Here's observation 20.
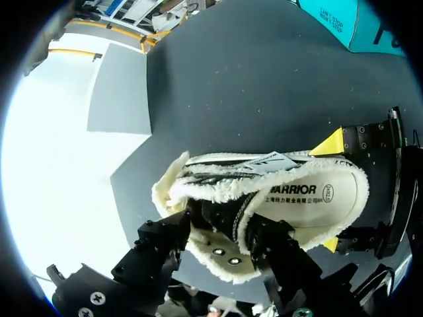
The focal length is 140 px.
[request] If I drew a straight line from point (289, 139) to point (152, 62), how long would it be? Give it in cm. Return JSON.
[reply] {"estimate_cm": 37.6}
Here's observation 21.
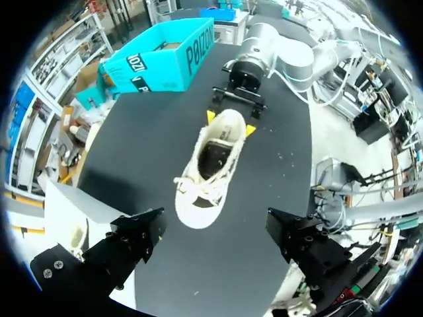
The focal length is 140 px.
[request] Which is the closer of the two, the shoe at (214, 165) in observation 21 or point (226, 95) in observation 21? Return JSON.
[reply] {"estimate": "shoe at (214, 165) in observation 21"}
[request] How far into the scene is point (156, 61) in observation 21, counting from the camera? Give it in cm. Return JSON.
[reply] {"estimate_cm": 26.8}
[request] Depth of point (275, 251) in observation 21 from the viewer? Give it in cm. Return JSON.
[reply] {"estimate_cm": 25.2}
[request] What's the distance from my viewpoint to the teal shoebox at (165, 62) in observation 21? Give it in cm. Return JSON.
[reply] {"estimate_cm": 27.6}
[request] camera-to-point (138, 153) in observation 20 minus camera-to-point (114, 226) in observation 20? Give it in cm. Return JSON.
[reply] {"estimate_cm": -14.6}
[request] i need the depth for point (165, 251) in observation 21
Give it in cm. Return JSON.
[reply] {"estimate_cm": 25.5}
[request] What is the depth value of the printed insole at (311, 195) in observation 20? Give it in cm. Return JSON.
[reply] {"estimate_cm": 10.7}
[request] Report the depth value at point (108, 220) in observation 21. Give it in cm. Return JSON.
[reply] {"estimate_cm": 18.1}
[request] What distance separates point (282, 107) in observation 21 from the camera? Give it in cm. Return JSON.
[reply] {"estimate_cm": 36.8}
